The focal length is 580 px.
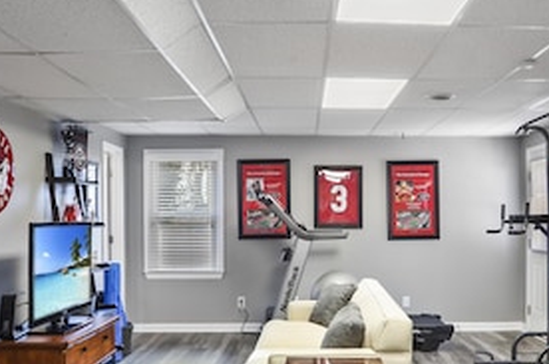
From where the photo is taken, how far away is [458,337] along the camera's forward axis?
21.2ft

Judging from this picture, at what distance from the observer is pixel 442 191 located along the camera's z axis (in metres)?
6.90

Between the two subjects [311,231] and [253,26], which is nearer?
[253,26]

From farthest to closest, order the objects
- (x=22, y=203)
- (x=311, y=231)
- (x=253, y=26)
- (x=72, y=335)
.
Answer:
(x=311, y=231), (x=22, y=203), (x=72, y=335), (x=253, y=26)

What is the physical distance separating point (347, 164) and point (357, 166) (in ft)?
0.40

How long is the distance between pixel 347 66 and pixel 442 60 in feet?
1.94

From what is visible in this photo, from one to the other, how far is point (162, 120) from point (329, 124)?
5.53 ft

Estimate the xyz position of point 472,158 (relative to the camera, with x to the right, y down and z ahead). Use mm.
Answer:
(2410, -278, 6895)

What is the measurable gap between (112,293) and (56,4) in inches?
144

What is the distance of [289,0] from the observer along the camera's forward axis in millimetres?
2604

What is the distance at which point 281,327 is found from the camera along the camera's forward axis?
4.71 metres

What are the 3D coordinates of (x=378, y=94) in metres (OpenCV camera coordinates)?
(0.85, -0.69, 4.66)

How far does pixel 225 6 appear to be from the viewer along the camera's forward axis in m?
2.69

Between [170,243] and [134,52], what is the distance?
4083 mm

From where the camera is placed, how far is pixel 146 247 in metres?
7.01

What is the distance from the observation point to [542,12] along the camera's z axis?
269cm

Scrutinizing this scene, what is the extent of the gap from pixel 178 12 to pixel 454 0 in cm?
127

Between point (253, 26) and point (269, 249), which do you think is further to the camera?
point (269, 249)

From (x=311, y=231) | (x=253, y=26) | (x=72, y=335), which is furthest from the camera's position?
(x=311, y=231)

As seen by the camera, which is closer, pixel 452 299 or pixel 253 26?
pixel 253 26

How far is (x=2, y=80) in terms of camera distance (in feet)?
12.6

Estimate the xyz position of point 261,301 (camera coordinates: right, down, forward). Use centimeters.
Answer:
(-13, 144, 691)

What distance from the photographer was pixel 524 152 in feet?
22.3
